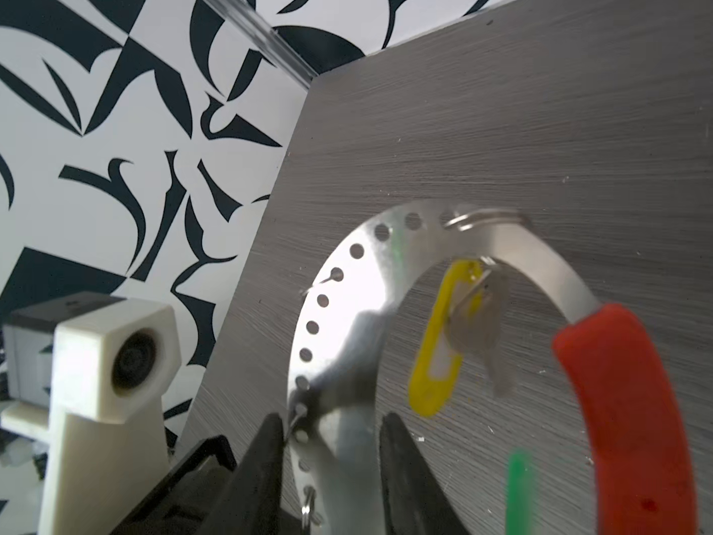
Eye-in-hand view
Prompt: If the photo were read like a map with north at the top, which of the red sleeve located at (625, 401) or the green key tag located at (519, 490) would be further north?
Response: The red sleeve

Prompt: If y coordinates were measured upward from the bottom edge of the photo, which of the red sleeve located at (625, 401) or the green key tag located at (519, 490) would have the larger y?
Response: The red sleeve

Prompt: To measure how far the green key tag located at (519, 490) is from the gripper, holding the tape's zero end at the gripper, which way would the tape run as seen from the camera, right or left?
Response: Right

Prompt: In a depth map where nearer surfaces are rendered brighter, which of the red sleeve located at (625, 401) or the green key tag located at (519, 490) would appear brighter?
Response: The red sleeve

